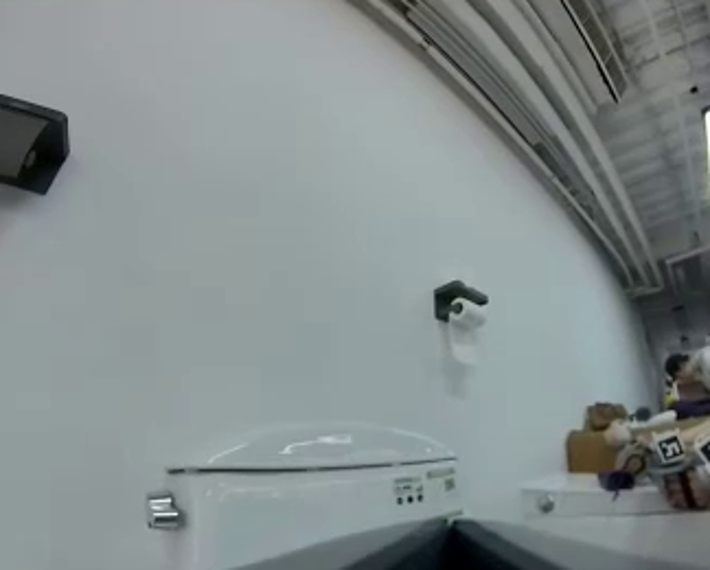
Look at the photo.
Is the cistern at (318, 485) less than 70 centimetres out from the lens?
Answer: Yep.
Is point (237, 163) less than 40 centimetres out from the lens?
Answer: Nope.
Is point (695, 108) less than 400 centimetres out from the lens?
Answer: Yep.
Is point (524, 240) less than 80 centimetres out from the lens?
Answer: Nope.
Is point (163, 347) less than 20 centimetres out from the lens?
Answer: Nope.
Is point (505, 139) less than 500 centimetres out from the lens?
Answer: Yep.
